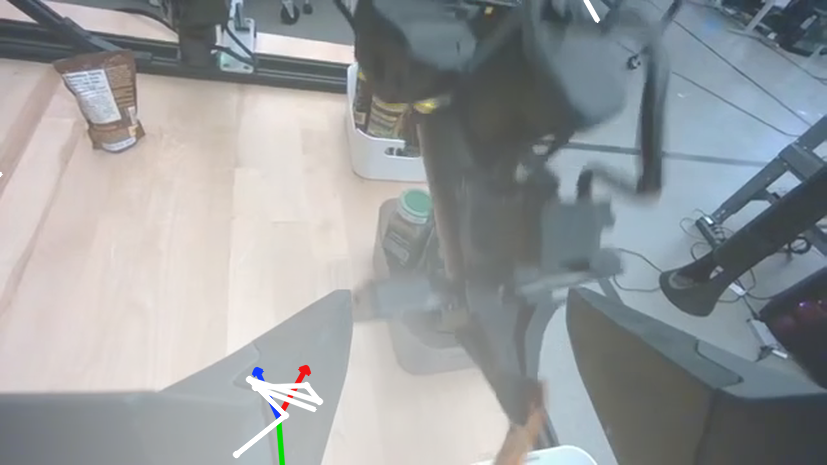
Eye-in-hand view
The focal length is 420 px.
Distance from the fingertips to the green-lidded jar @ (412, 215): 34.8 cm.
